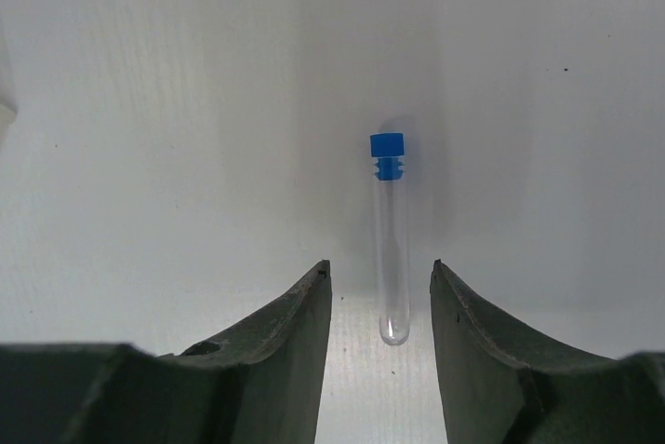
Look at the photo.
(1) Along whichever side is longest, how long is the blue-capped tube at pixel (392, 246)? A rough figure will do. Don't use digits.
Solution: Nine centimetres.
